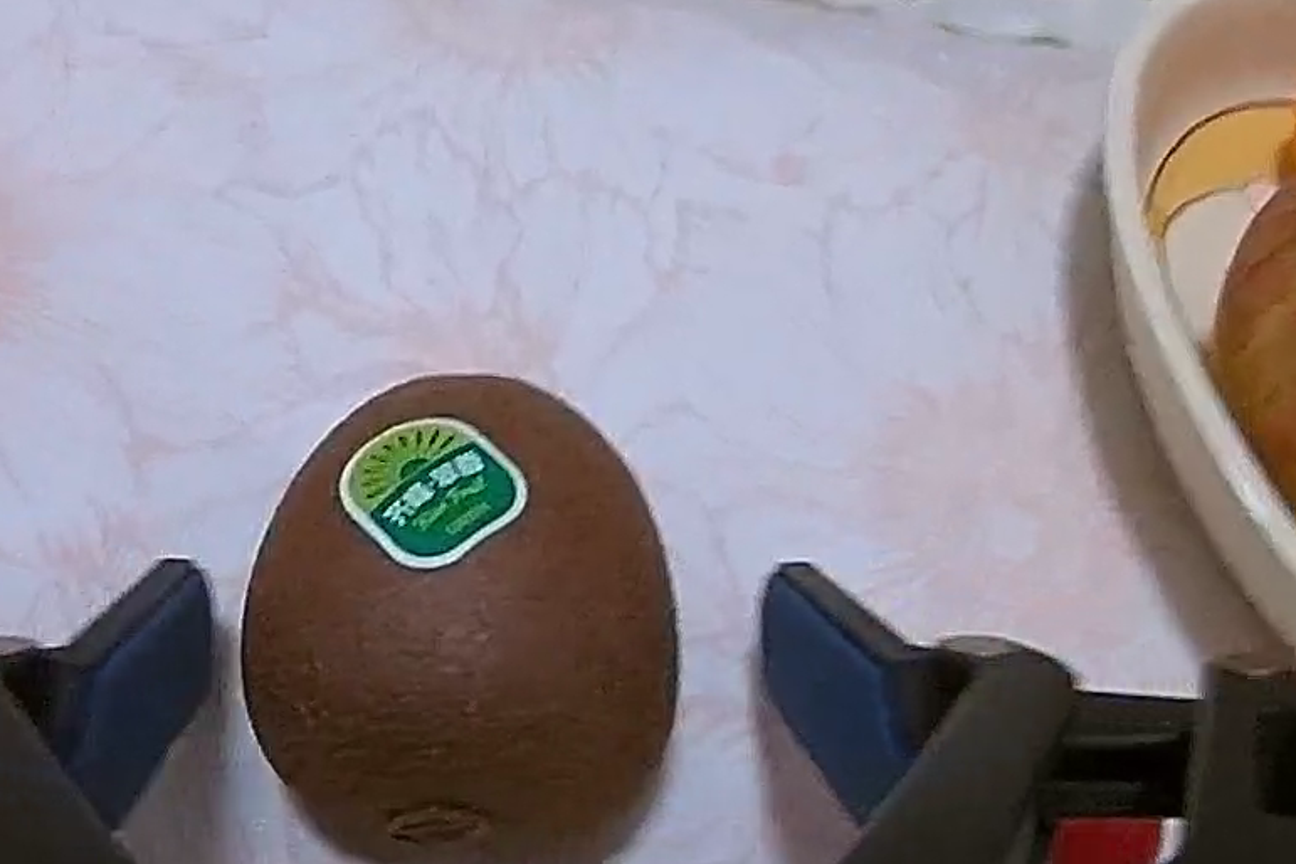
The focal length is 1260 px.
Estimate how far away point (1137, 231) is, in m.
0.183
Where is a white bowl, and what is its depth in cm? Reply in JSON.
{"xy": [1221, 46], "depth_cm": 23.5}
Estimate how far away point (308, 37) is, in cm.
24.1
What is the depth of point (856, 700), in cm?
11.0
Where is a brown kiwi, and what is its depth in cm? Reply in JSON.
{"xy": [456, 661], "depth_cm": 13.2}
